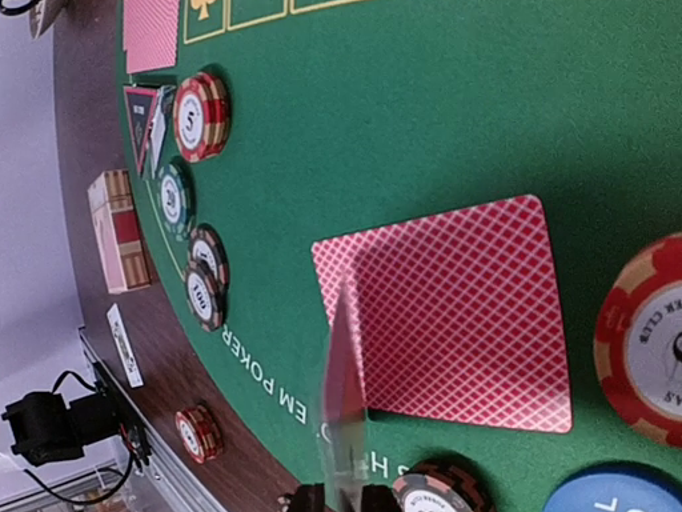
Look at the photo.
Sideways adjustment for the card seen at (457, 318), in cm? right by 3
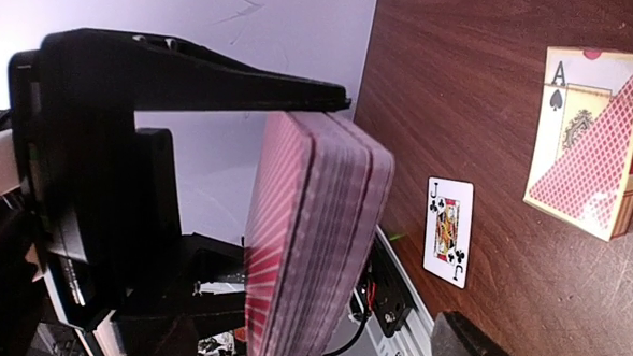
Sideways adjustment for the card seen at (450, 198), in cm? right by 12
